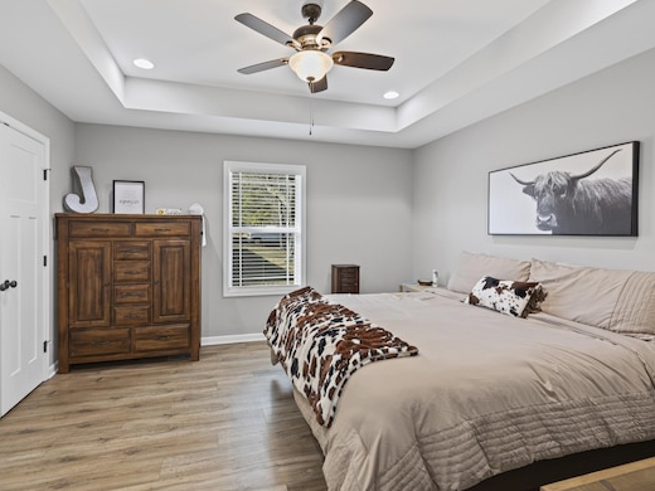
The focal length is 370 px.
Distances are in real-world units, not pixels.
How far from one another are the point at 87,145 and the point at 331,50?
288cm

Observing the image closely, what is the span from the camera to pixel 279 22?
2.57 meters

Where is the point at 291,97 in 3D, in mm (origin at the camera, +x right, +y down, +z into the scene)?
(-394, -1600, 3930)

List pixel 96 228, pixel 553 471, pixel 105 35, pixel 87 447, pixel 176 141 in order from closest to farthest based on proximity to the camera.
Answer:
pixel 553 471, pixel 87 447, pixel 105 35, pixel 96 228, pixel 176 141

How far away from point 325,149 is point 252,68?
235 cm

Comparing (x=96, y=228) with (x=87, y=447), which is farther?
(x=96, y=228)

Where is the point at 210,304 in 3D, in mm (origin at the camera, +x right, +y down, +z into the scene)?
(-1408, 699, 4393)

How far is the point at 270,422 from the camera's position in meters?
2.60

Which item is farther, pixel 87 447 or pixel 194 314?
pixel 194 314

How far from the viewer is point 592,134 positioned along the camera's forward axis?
293 cm

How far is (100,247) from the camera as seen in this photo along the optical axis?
11.4 feet

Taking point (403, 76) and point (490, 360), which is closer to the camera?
point (490, 360)

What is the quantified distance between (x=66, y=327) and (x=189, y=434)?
1.89 metres

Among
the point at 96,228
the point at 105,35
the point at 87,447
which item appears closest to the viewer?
the point at 87,447

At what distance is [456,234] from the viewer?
4.44 m

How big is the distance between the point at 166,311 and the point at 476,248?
3347 mm

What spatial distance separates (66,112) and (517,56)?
160 inches

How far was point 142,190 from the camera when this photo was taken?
4.09 meters

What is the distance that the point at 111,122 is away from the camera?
153 inches

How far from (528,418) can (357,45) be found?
2.75m

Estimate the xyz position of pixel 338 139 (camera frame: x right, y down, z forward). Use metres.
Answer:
(0.13, -1.35, 4.64)

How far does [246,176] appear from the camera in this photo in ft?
14.9

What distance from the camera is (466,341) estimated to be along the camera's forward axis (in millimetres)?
2126
